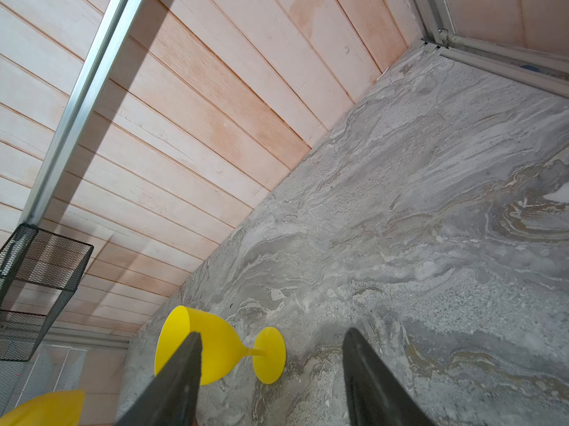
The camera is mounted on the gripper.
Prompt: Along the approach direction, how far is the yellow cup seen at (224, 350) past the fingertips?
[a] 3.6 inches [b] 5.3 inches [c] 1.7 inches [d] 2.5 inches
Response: [b]

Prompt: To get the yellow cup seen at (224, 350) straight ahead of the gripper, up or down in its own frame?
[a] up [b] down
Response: [b]

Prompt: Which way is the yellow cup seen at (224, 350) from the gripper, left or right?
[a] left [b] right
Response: [a]

